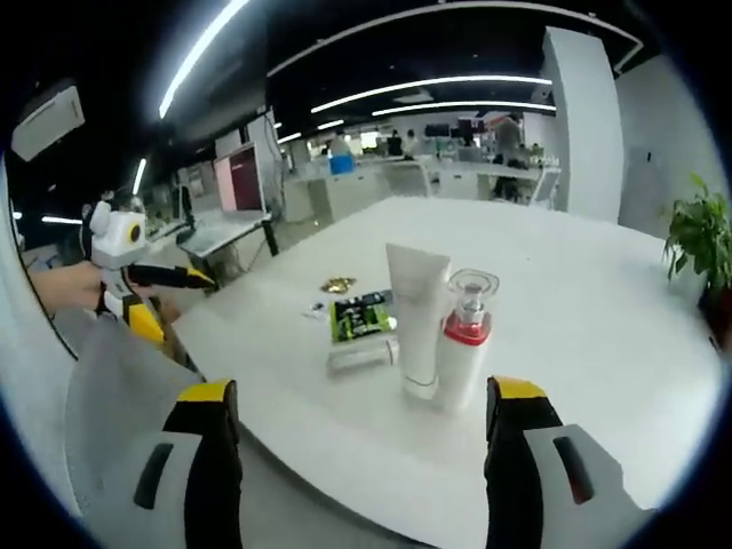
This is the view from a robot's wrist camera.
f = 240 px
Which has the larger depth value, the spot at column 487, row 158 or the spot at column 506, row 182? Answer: the spot at column 487, row 158
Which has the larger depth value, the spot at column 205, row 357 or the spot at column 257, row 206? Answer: the spot at column 257, row 206
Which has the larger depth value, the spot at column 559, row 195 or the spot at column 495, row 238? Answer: the spot at column 559, row 195
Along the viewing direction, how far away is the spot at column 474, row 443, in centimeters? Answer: 19.3 cm
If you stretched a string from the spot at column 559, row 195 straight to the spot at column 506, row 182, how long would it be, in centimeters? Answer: 91.2 cm
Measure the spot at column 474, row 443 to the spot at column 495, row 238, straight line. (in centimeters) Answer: 58.5 cm
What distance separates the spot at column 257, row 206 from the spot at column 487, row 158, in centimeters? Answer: 393.1 cm
